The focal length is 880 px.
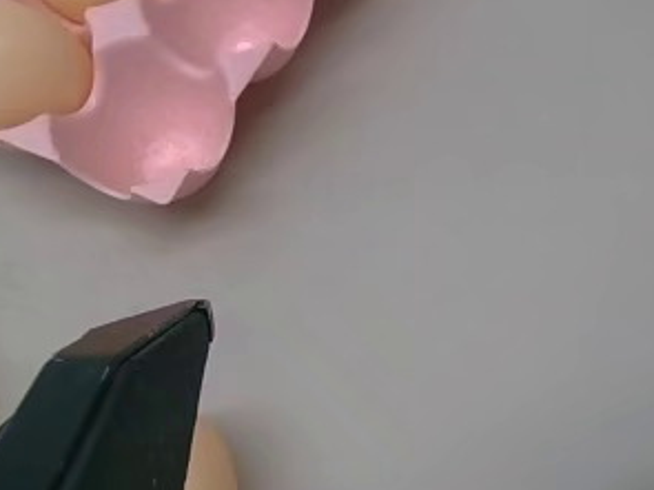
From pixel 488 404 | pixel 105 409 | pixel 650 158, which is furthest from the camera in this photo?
pixel 650 158

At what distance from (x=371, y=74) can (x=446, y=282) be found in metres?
0.08

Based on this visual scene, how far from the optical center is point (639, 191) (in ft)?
0.77

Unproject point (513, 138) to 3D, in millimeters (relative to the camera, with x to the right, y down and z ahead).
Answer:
(54, -31, 251)

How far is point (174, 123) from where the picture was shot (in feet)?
0.85

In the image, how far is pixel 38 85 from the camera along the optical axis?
248 millimetres

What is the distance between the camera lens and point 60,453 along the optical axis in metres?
0.07

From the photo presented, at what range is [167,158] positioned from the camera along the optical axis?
0.847ft

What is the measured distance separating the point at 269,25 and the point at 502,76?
0.238ft

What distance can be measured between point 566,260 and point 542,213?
0.054 feet

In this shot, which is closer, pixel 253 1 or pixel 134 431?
pixel 134 431

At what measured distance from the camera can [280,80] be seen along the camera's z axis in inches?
11.00

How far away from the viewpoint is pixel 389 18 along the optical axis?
0.941 feet

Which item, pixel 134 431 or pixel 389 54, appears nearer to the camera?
pixel 134 431

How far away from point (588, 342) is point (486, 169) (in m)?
0.06

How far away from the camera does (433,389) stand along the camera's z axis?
210 millimetres

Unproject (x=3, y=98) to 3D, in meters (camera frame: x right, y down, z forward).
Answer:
(-0.086, -0.039, 0.245)

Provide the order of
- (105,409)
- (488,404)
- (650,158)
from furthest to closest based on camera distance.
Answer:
(650,158), (488,404), (105,409)

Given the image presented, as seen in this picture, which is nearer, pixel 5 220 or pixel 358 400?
pixel 358 400

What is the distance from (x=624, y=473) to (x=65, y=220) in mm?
168

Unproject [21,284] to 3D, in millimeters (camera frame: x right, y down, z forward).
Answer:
(-83, 11, 248)

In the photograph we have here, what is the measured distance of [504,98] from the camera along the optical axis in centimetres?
26.0

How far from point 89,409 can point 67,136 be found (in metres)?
0.19
